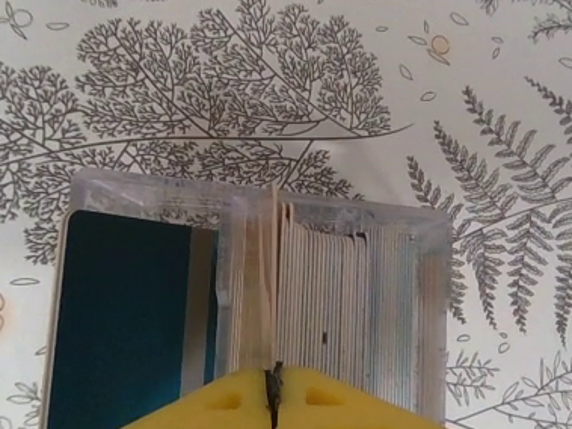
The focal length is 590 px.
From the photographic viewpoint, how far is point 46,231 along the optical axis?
0.18m

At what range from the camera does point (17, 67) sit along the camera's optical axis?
0.580 ft

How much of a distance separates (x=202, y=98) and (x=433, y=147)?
8.7 centimetres

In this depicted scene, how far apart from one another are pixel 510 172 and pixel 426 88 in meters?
0.05

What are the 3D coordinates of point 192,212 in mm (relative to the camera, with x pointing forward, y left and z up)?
(160, 25, 1)

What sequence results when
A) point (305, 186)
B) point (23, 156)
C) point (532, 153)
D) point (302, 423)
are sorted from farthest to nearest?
point (532, 153)
point (305, 186)
point (23, 156)
point (302, 423)

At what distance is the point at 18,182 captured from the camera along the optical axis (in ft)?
0.57

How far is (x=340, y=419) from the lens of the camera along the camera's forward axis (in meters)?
0.07

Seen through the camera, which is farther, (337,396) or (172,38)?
(172,38)

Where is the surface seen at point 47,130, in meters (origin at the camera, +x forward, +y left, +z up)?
(0.178, 0.074, 0.026)

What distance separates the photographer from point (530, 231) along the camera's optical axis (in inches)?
8.94

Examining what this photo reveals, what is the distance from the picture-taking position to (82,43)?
0.18 m

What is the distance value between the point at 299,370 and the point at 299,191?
0.12 m

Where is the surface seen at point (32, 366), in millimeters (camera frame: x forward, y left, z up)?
(172, 74, -44)

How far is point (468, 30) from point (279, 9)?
0.08m

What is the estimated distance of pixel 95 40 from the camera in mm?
185

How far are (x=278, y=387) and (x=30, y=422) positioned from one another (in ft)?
0.39

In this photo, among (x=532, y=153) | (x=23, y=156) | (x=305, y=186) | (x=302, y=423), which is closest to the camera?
(x=302, y=423)

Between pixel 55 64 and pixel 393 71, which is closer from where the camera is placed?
pixel 55 64

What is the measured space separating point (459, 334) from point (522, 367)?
0.094ft

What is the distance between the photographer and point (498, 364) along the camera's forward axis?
0.715 ft

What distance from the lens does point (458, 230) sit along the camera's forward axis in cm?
21.8

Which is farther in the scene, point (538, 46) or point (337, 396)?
point (538, 46)
